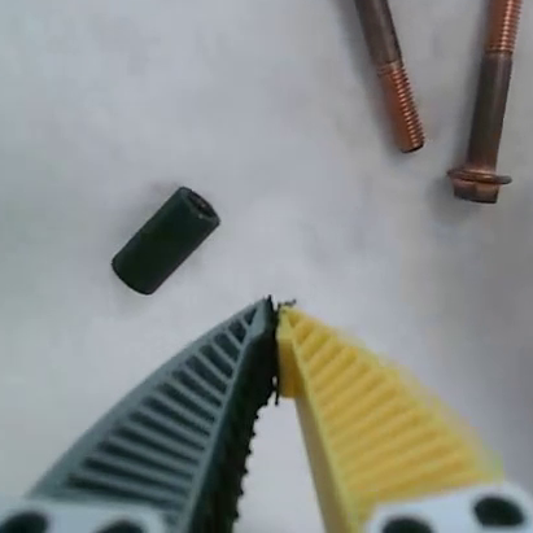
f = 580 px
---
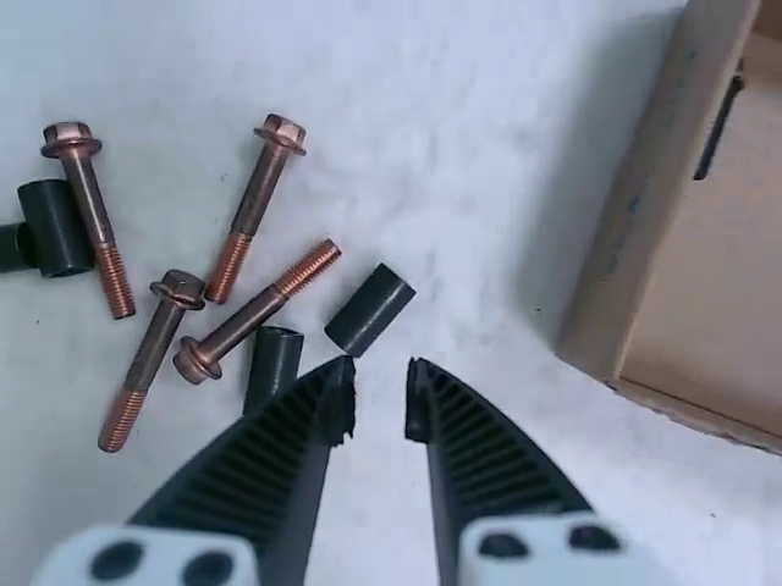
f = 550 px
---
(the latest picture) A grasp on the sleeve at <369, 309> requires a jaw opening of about 18 mm.
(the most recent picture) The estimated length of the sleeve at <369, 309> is 36 mm.
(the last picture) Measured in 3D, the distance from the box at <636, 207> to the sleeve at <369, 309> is 105 mm.
